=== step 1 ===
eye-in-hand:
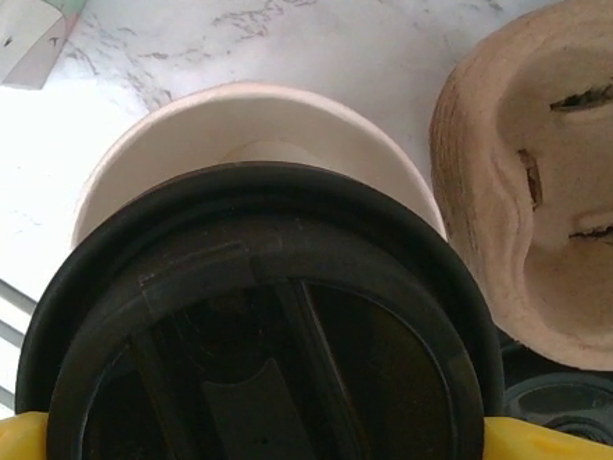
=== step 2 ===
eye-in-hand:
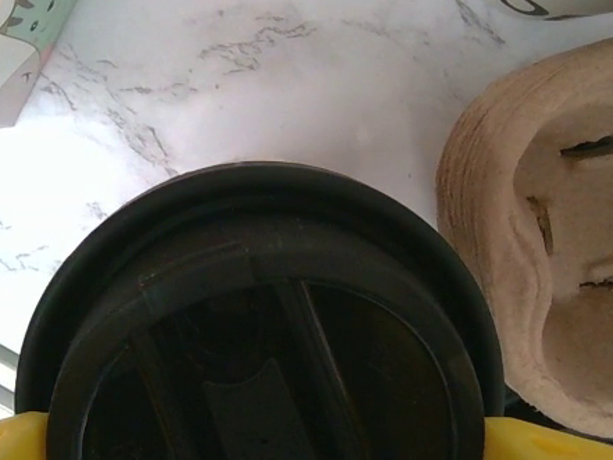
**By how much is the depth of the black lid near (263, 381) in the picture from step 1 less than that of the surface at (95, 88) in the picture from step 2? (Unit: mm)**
119

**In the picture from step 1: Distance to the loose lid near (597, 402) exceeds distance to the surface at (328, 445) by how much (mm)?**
113

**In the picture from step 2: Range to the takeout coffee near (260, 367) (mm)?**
86

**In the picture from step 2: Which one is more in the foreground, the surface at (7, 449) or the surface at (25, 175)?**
surface at (7, 449)

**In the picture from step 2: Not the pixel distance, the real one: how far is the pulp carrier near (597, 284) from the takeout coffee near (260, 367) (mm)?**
147

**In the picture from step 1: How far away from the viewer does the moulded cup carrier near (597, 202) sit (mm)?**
196

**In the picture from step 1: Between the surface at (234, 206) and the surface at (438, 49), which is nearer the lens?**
surface at (234, 206)

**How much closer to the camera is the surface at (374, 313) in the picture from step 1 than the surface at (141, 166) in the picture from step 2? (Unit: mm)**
124

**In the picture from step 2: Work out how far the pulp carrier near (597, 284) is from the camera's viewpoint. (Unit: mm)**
190

